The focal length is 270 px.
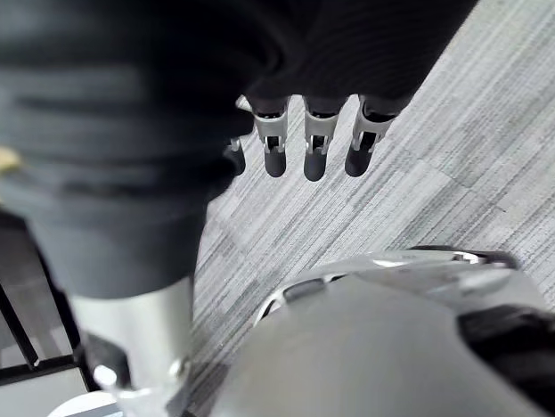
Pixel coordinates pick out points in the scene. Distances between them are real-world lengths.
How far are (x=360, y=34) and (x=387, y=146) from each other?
60.9 cm

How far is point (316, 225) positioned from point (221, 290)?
0.315 m

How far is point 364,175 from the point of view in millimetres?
630

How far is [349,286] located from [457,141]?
1.725 ft

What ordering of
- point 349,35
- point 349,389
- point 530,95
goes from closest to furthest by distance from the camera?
point 349,35 → point 349,389 → point 530,95

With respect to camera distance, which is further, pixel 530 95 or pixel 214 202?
pixel 214 202

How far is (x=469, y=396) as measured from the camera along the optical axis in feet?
0.333

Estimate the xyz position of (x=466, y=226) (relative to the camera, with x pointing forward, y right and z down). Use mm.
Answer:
(530, 368, 36)

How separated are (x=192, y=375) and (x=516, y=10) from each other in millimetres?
1147

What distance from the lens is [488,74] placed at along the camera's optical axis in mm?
571

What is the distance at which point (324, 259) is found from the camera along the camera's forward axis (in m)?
0.627

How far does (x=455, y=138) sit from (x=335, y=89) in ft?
1.996

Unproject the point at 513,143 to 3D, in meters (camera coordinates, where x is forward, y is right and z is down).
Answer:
(0.527, 0.456, -0.125)

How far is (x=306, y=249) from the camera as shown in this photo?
0.650 metres

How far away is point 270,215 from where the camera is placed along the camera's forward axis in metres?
0.707

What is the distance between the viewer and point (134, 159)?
0.162 ft

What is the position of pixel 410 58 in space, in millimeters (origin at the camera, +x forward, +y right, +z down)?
(76, 37, -41)

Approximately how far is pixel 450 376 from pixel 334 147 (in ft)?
1.999

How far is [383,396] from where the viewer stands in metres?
0.103

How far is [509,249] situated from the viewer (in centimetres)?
49.6

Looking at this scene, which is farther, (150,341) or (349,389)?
(349,389)

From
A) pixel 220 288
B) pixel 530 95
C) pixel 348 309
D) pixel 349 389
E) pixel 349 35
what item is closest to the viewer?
pixel 349 35

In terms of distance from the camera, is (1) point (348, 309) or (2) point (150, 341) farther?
(1) point (348, 309)
